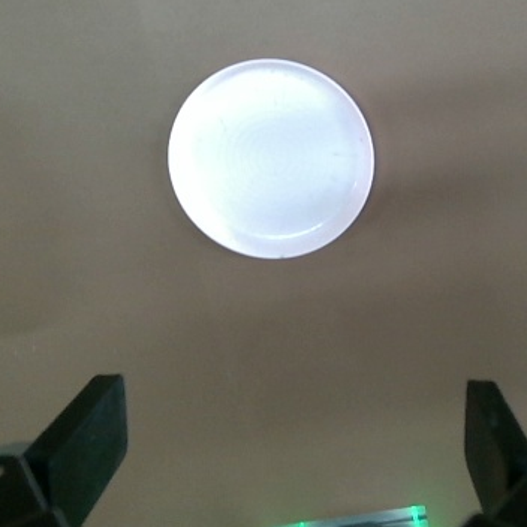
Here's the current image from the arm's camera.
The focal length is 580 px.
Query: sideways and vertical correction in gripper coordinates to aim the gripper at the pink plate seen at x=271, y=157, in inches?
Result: Aligning the claw with the pink plate seen at x=271, y=157 in the end effector's frame takes 1.9 inches to the left and 1.5 inches up.
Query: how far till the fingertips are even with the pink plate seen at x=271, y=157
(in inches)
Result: Only counting the approach direction, the pink plate seen at x=271, y=157 is forward of the fingertip plane by 15.0 inches.
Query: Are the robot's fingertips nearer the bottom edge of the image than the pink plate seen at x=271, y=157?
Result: Yes.
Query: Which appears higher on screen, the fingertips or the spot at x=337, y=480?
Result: In the image, the fingertips appear higher than the spot at x=337, y=480.
